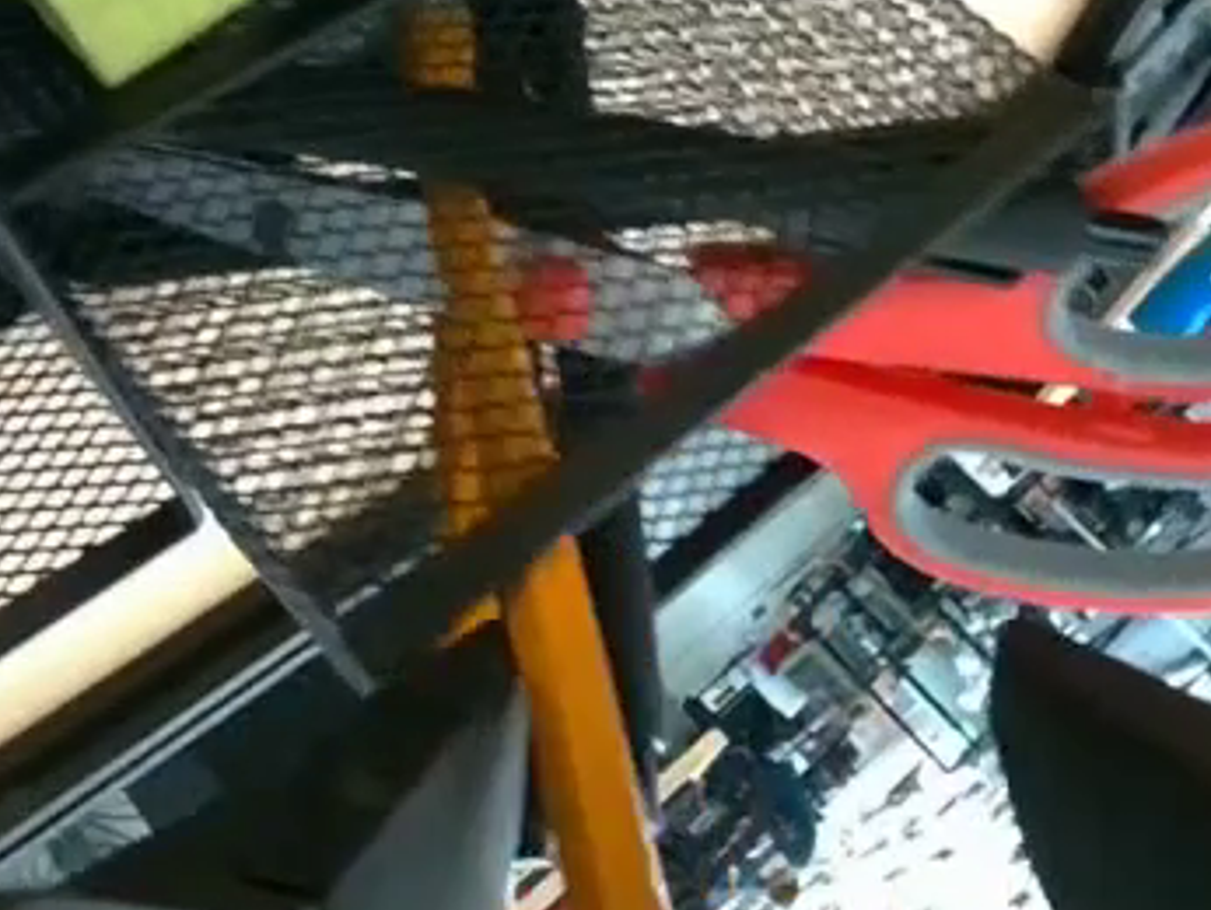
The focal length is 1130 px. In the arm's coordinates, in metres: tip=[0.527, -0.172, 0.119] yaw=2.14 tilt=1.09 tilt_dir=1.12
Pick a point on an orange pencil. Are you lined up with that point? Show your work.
Orange pencil: at (523, 593)
Where the gripper would land if it went straight down: (494, 400)
Gap right in the picture ~ -0.012 m, ignoring height (the point only appears right of the landing spot because of the viewpoint)
Gap up in the picture ~ 0.005 m, ignoring height (the point only appears below the landing spot because of the viewpoint)
Picture right, in the arm's axes = (cos(yaw), sin(yaw)) = (cos(2.14), sin(2.14)) = (-0.539, 0.842)
Picture up, in the arm's axes = (-sin(yaw), cos(yaw)) = (-0.842, -0.539)
Move = gap right * picture right + gap up * picture up = -0.012 * (-0.539, 0.842) + 0.005 * (-0.842, -0.539) = (0.002, -0.013) m
Goal = tip + move = (0.527, -0.172) + (0.002, -0.013) = (0.529, -0.185) m
Distance to move = sqrt(0.002**2 + (-0.013)**2) = 0.013 m
Lined up (within 0.02 m)? 0.013 < 0.02, so yes
